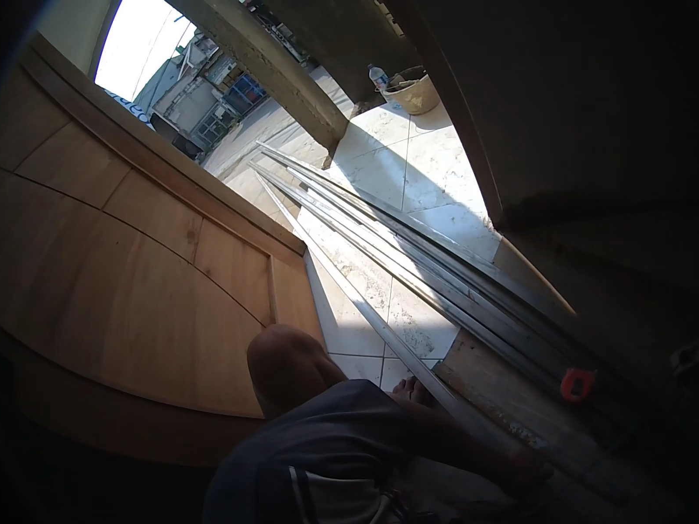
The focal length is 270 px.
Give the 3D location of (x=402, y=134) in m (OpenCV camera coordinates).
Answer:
(0.257, -0.651, 1.246)

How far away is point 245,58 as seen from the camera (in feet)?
3.68

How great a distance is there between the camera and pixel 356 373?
2.526ft

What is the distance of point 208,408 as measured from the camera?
0.41 metres

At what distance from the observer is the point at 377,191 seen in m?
1.14

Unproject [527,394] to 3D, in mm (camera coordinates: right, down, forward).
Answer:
(394, 303, 454)

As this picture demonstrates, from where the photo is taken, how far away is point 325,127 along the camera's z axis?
1.55 m

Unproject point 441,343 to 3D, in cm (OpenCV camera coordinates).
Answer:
(23.9, 21.6, 65.6)

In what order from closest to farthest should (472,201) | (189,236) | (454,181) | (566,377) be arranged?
(566,377)
(189,236)
(472,201)
(454,181)

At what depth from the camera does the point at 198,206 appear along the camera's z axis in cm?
73.8

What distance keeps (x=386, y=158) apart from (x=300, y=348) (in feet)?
3.50

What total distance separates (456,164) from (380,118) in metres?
0.76

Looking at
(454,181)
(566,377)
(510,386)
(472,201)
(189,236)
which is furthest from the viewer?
(454,181)

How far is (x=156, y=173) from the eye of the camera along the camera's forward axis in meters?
0.61

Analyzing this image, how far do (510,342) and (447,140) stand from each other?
2.909ft

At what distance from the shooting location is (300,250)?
117.3cm

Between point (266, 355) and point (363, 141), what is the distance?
1341 mm

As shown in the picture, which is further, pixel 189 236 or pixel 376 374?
pixel 376 374

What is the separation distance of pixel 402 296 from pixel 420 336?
14.2 cm

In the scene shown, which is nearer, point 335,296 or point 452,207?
point 452,207

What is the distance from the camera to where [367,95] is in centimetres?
188.7

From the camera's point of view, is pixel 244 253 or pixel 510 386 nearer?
pixel 510 386

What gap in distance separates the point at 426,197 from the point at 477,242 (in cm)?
32.0
